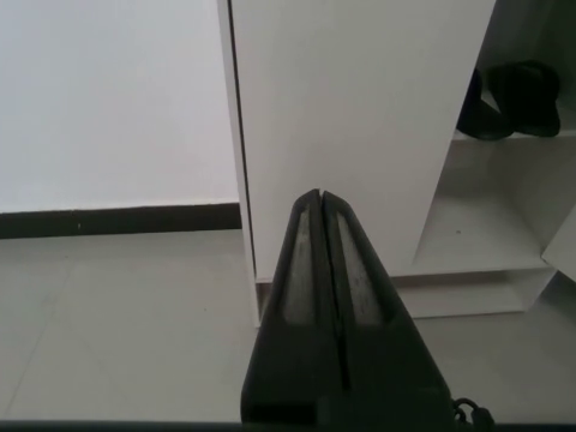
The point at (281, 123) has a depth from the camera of 39.9 cm.
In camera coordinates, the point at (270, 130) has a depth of 40.3 cm.
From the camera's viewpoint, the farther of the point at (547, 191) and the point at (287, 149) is the point at (547, 191).
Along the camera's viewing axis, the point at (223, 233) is 83.3 cm out.
